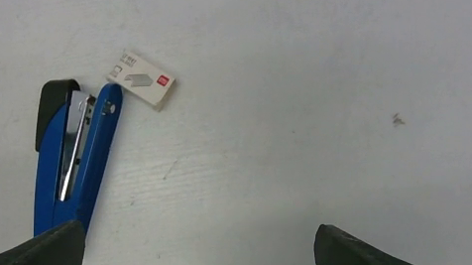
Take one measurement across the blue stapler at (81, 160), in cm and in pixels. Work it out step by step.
Real span ≈ 5.4 cm
Endpoints: (39, 156), (105, 163)
Span in pixels = √((105 − 39)² + (163 − 156)²) = 66 px
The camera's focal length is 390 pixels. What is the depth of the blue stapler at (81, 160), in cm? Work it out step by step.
Depth = focal length × real span / span in pixels = 390 × 5.4 / 66 = 31.9 cm
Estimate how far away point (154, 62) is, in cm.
34.8
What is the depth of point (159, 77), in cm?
33.1
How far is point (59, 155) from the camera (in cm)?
32.3
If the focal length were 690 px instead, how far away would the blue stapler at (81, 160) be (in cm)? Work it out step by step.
Depth = focal length × real span / span in pixels = 690 × 5.4 / 66 = 56.5 cm
